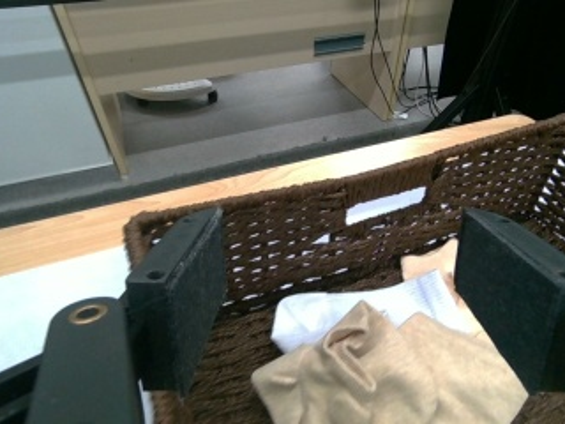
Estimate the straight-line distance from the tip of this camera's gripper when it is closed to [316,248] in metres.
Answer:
0.192

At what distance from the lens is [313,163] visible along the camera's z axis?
49.3cm

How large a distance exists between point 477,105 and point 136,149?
54.47 inches

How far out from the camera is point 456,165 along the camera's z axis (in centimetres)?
30.7

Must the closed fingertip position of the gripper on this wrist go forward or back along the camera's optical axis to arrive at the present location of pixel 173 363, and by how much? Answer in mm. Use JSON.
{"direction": "back", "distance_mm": 40}

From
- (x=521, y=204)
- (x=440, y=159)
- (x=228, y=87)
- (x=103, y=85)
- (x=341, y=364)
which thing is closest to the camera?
(x=341, y=364)

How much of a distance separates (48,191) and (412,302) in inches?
59.39

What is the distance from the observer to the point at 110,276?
0.360 meters

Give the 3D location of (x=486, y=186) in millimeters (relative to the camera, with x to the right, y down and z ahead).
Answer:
(182, -23, 333)

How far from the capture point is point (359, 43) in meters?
1.487

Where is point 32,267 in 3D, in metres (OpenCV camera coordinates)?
(-0.243, 0.054, 0.383)

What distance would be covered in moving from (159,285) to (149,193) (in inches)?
56.74

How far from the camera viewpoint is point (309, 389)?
233mm

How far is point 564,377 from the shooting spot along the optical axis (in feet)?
0.225

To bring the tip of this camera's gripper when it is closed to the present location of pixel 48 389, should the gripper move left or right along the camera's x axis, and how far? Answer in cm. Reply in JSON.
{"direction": "left", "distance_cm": 4.6}

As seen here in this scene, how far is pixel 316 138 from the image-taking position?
168.0cm

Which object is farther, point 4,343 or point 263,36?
point 263,36

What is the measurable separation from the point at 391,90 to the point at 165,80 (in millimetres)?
959

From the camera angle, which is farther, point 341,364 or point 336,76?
point 336,76

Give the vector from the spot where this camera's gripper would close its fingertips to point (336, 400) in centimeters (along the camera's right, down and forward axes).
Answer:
(1.6, 10.1, 10.7)

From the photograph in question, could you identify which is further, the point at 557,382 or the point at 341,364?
the point at 341,364

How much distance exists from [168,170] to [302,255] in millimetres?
1340

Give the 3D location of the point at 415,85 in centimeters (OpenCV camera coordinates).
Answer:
(64.1, -60.7, 180.8)

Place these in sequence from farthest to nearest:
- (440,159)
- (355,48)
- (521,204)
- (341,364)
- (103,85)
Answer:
(355,48), (103,85), (521,204), (440,159), (341,364)

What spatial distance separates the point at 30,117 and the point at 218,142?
2.215 ft

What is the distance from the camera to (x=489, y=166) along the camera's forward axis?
0.322m

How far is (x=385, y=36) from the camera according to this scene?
1.501 meters
